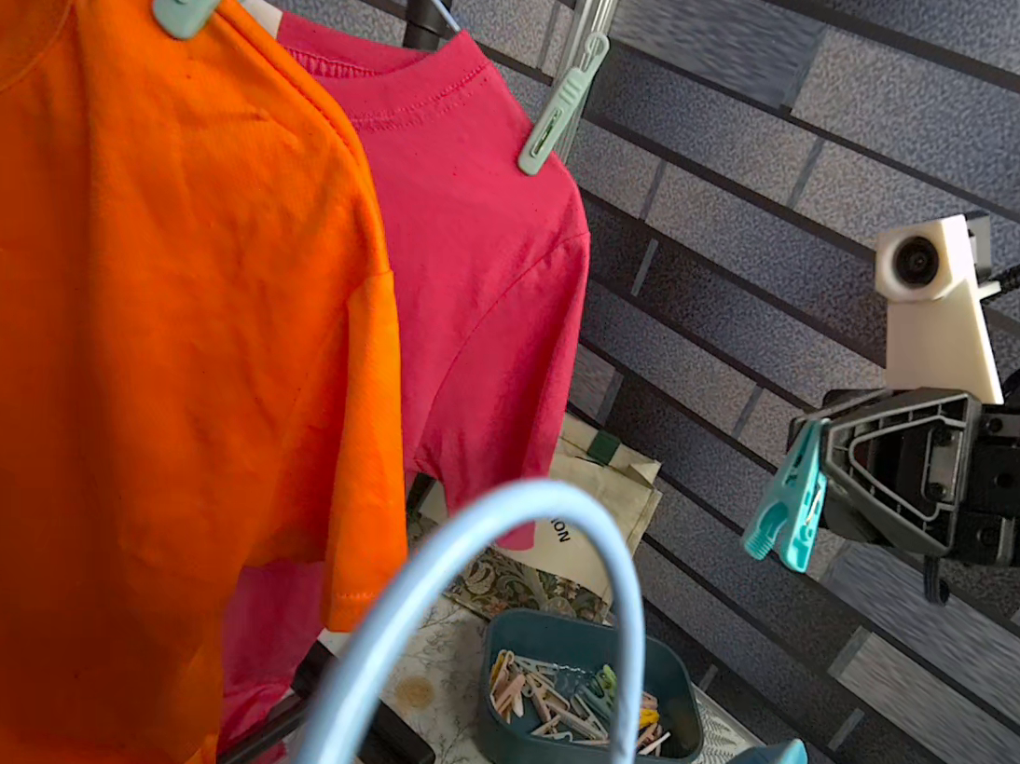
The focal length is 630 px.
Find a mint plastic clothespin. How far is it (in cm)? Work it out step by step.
Pixel: (789, 507)
Edge pixels: (777, 546), (813, 420)
Span in the image = √((813 − 777)² + (546 − 420)²) = 131 px
True span ≈ 4.6 cm
Distance = focal length × true span ÷ span in the image = 630 × 4.6 ÷ 131 = 22.1 cm
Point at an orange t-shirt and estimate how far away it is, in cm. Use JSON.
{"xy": [49, 351], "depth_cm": 26.4}
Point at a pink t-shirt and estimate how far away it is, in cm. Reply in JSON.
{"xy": [485, 227], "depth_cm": 37.2}
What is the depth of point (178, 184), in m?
0.218
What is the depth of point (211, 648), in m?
0.361
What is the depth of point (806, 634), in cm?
79.9
